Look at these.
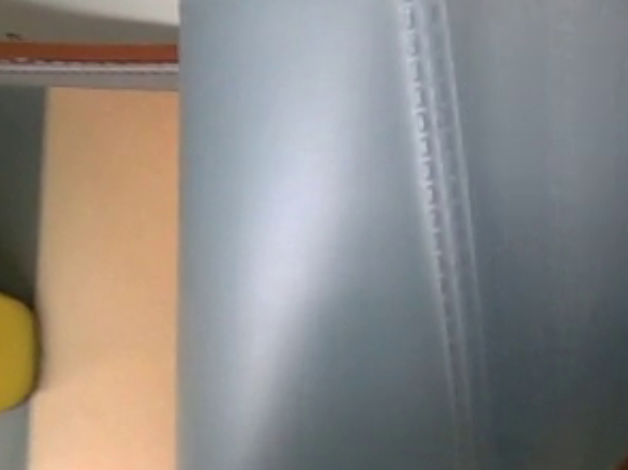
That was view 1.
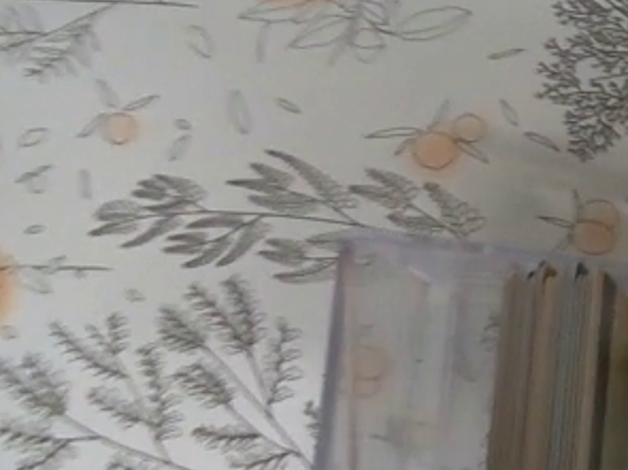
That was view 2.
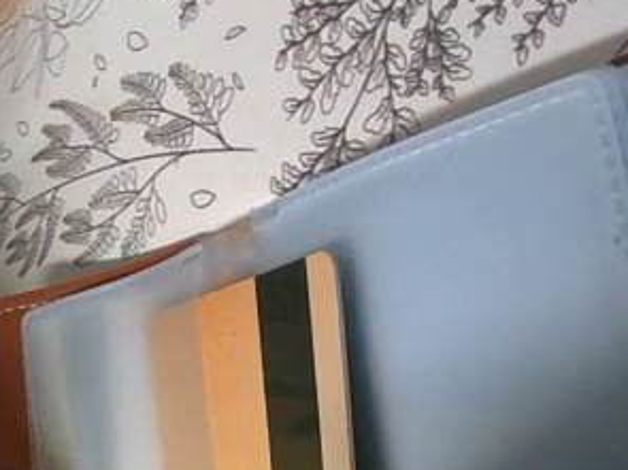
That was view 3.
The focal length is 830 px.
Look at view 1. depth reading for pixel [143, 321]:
0.121 m
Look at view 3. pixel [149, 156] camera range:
0.155 m
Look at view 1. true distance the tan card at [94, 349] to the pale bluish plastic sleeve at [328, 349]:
0.047 m
